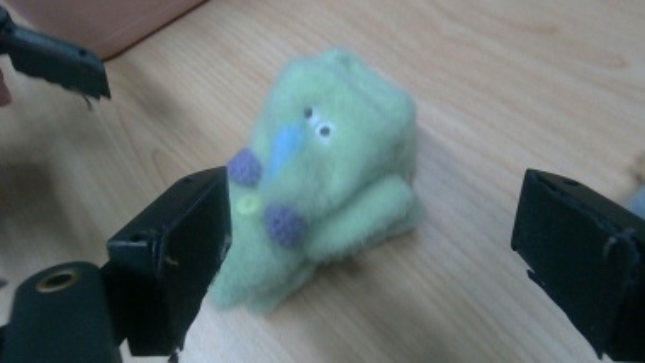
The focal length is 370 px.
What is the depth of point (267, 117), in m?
0.162
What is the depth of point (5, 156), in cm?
22.7
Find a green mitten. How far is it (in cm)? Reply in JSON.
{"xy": [319, 173], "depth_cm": 14.5}
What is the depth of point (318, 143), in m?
0.147
